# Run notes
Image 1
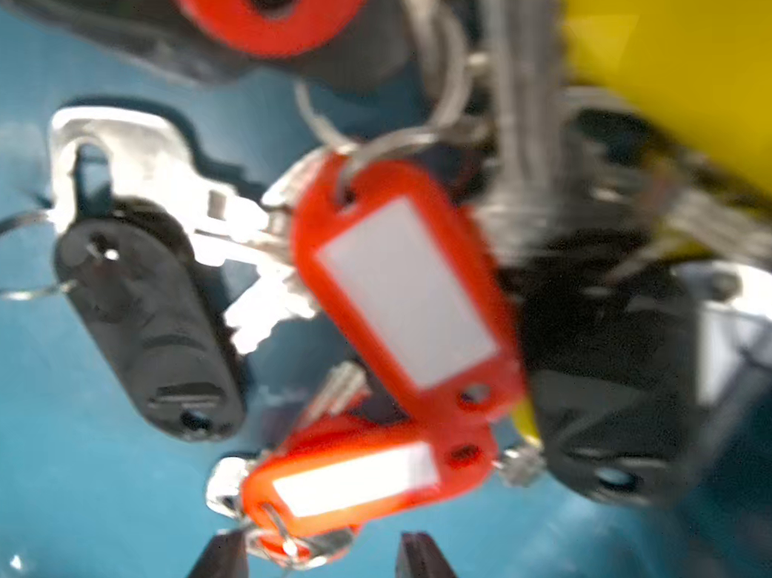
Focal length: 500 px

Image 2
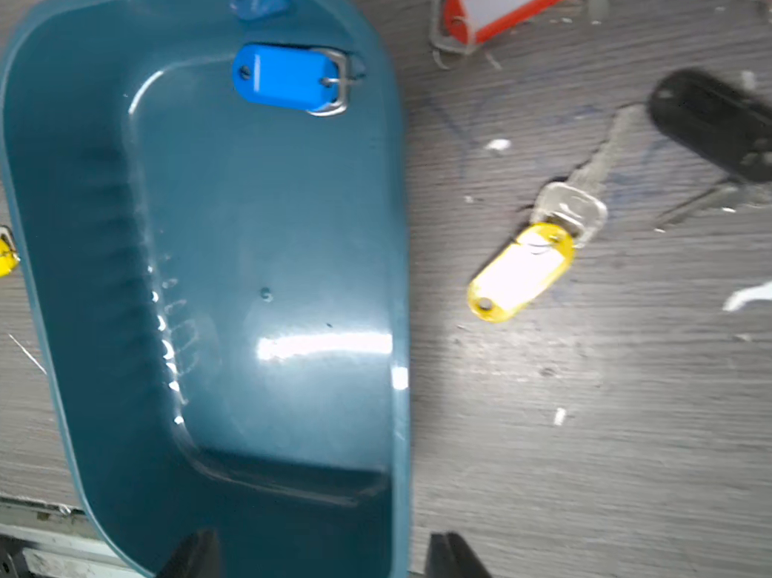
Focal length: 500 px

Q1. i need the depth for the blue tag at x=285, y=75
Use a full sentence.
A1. The range from the camera to the blue tag at x=285, y=75 is 20.4 centimeters.

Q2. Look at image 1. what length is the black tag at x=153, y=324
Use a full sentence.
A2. Taking its longest dimension, the black tag at x=153, y=324 measures about 4.4 centimeters.

